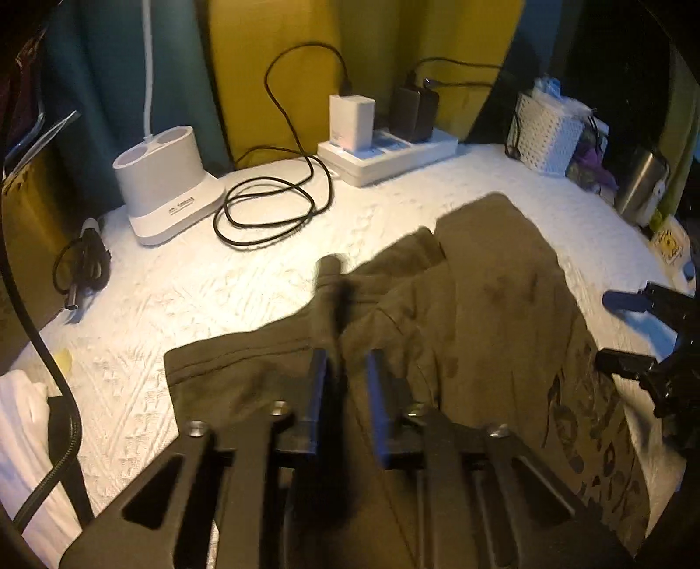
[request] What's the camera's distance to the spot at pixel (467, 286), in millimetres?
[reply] Approximately 145 millimetres.
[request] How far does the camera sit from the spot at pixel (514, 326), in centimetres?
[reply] 13 centimetres.
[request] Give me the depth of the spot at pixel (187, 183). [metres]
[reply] I'd estimate 0.22 metres.
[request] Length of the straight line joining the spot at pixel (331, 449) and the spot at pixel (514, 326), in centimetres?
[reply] Around 11 centimetres.
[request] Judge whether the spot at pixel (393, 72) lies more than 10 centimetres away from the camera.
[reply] yes
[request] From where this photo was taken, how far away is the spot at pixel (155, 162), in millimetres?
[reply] It's 179 millimetres away.
